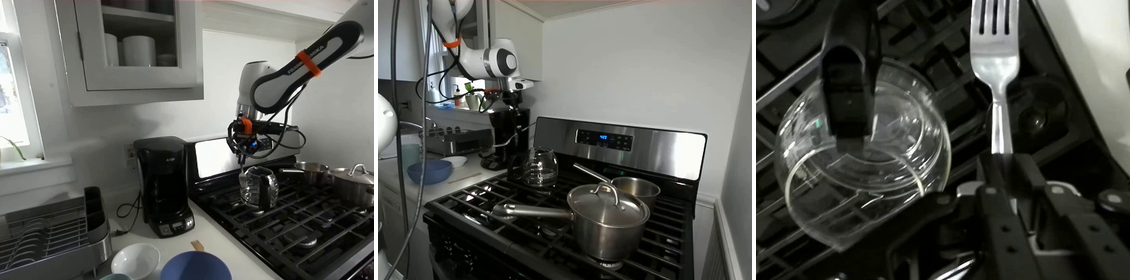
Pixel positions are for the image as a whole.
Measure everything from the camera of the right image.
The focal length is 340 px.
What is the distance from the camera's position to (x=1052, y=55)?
364mm

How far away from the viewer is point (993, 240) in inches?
3.62

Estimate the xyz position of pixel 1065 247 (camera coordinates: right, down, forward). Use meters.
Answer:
(0.038, 0.033, 0.105)

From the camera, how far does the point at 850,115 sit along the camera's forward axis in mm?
216

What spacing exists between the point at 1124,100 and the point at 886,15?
0.32m

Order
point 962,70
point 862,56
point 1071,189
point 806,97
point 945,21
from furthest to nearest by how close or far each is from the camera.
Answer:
point 962,70 > point 945,21 > point 806,97 > point 862,56 > point 1071,189

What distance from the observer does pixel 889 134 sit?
11.19 inches

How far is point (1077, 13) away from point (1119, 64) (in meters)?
0.09

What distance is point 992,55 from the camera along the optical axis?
0.597 ft

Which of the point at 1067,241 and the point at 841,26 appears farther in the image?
the point at 841,26

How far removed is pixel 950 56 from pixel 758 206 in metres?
0.31

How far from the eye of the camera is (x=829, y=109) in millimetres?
214

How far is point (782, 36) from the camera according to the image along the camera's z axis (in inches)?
13.85

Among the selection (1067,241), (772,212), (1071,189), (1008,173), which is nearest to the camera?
(1067,241)

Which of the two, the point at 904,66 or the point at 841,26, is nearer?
the point at 841,26

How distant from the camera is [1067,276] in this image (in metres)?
0.09

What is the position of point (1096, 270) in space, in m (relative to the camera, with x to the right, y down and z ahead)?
(0.037, 0.032, 0.083)

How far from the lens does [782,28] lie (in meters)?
0.35

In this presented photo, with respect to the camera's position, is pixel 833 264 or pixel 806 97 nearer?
pixel 833 264

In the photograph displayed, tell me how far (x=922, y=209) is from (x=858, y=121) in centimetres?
12.1

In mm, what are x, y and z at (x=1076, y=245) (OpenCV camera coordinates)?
(37, 30, 96)

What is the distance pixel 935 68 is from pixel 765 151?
22.5 centimetres
